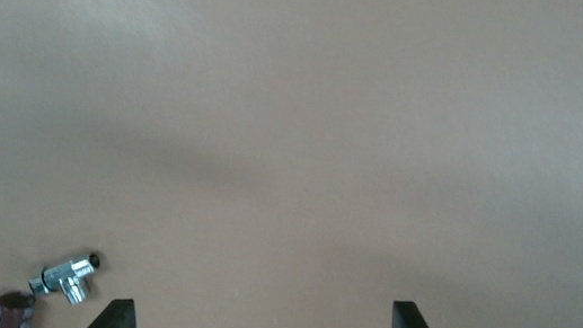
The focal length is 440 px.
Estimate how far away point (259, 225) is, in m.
0.38
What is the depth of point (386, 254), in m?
0.37
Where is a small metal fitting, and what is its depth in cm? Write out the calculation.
Pixel: (65, 278)
Endpoints: (61, 263), (75, 303)
Apparent size = √((75 − 61)² + (303 − 263)²) = 42 px
True size ≈ 3.7 cm
Distance = focal length × true size / apparent size = 440 × 3.7 / 42 = 38.8 cm
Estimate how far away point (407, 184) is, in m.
0.36
